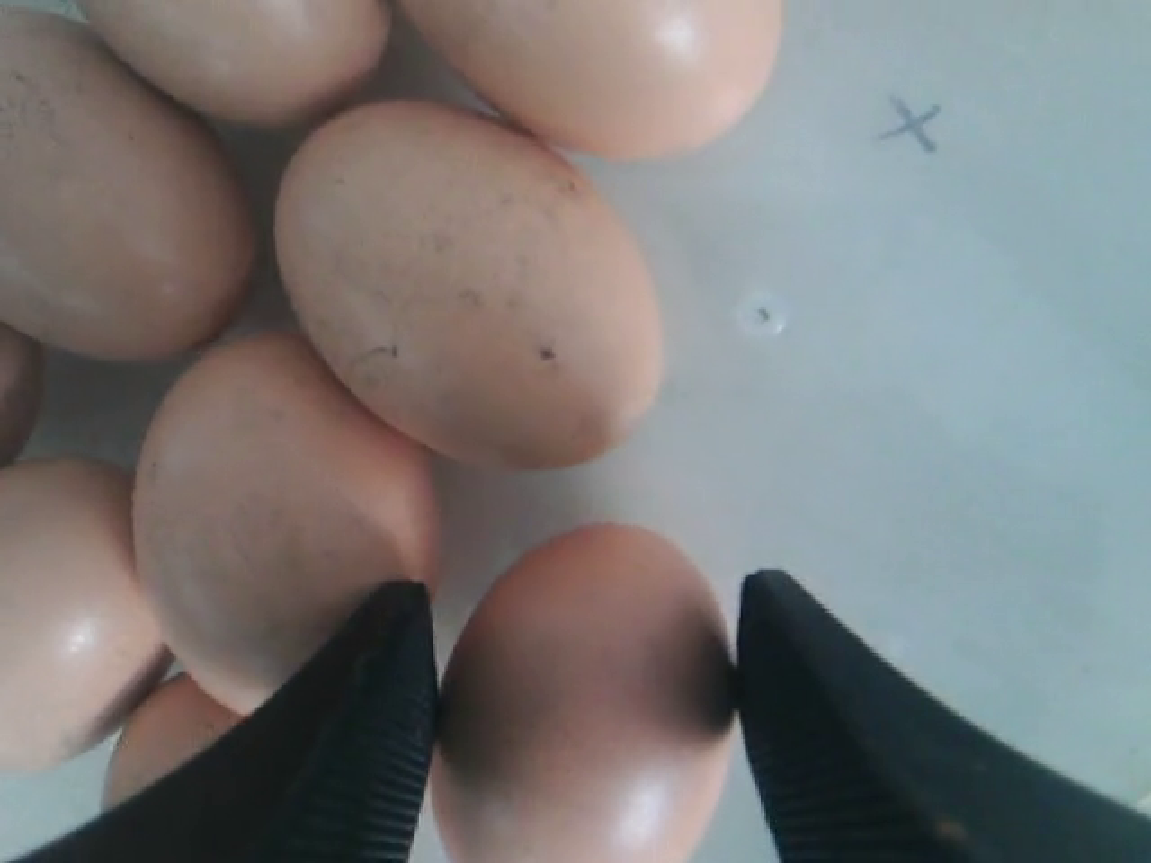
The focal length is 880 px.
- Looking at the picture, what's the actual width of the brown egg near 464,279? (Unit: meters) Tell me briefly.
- The brown egg near 464,279 is approximately 0.055 meters in width.
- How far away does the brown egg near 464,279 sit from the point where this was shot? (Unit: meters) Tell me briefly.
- From where the picture was taken, the brown egg near 464,279 is about 0.104 meters away.
